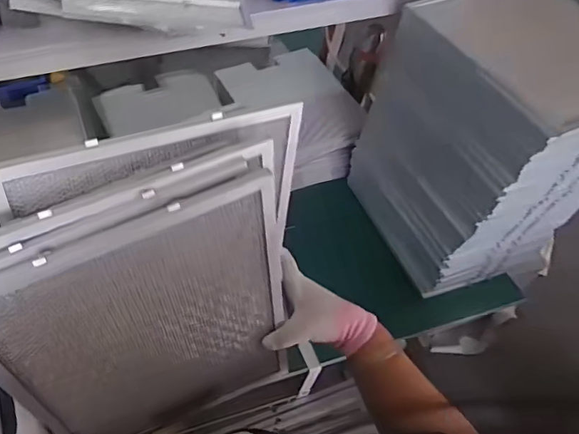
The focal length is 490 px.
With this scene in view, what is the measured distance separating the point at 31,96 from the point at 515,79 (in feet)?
3.451

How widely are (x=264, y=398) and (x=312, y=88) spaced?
2.542 ft

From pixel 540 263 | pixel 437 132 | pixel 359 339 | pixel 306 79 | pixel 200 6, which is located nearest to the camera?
pixel 359 339

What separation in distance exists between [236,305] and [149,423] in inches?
8.00

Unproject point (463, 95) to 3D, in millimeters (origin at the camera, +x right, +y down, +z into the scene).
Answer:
(259, -187, 840)

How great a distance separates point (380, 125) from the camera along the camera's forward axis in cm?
104.4

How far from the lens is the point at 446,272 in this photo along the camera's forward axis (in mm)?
1010

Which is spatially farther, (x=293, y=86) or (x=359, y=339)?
(x=293, y=86)

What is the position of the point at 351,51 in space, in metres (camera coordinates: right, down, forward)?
(0.146, -0.424, 1.343)

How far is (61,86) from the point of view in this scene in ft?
3.795

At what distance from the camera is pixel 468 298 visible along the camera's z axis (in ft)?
4.247

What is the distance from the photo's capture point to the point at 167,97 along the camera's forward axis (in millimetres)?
1178

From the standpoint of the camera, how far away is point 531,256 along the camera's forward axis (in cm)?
187.2

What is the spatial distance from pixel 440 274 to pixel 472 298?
323 mm

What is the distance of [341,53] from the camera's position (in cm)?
138.2

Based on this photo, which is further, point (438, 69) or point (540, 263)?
point (540, 263)

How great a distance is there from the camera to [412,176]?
0.995 meters

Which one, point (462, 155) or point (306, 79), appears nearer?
point (462, 155)

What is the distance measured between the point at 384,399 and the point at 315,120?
0.886m

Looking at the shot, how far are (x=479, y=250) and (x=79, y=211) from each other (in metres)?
0.843

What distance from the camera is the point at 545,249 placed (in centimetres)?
184.8

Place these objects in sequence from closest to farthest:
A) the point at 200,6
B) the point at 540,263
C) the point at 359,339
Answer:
1. the point at 359,339
2. the point at 200,6
3. the point at 540,263

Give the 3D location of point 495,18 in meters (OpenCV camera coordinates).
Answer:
(0.387, -0.384, 1.072)
